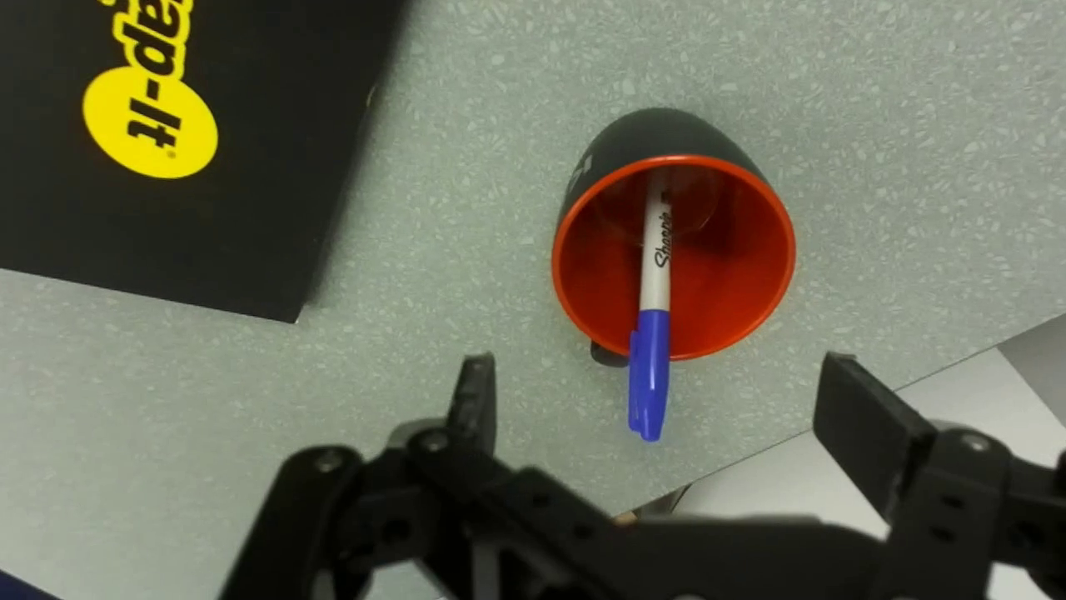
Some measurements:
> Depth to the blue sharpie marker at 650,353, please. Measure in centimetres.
24.0cm.
